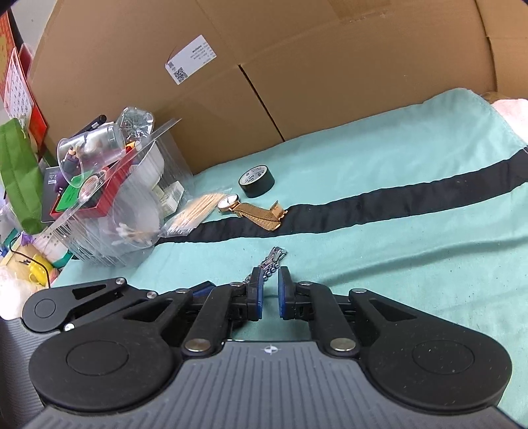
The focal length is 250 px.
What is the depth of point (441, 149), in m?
0.19
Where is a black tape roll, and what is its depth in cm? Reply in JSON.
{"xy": [257, 181], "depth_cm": 27.0}
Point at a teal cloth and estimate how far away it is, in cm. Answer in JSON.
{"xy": [453, 264], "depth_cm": 11.3}
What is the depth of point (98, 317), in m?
0.11
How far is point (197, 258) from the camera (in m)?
0.24
